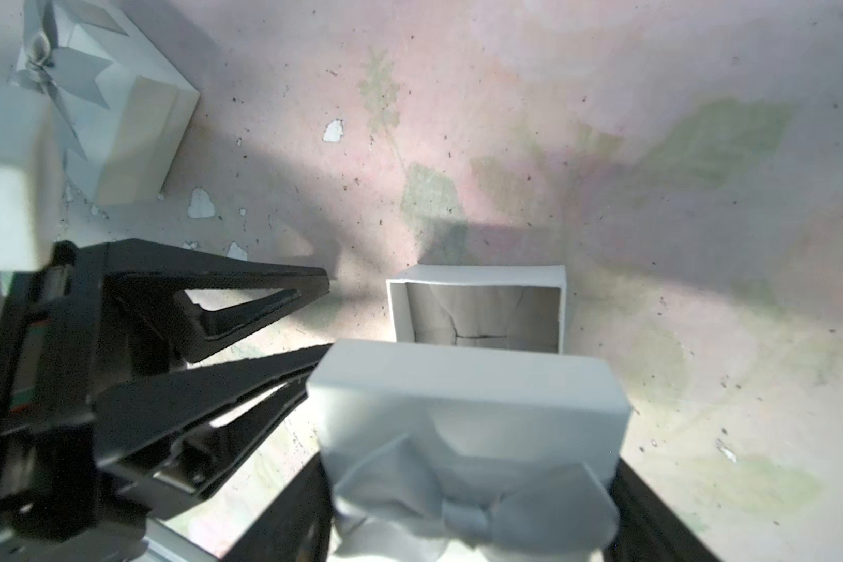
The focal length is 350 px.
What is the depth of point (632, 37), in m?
0.137
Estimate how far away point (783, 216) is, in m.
0.133
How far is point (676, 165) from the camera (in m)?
0.140
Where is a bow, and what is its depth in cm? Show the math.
Pixel: (555, 515)
Edge pixels: (334, 498), (611, 498)
Span in pixels = 611 - 334 = 277 px
True span: about 5.9 cm
Depth = focal length * true span / span in pixels = 350 * 5.9 / 277 = 7.5 cm
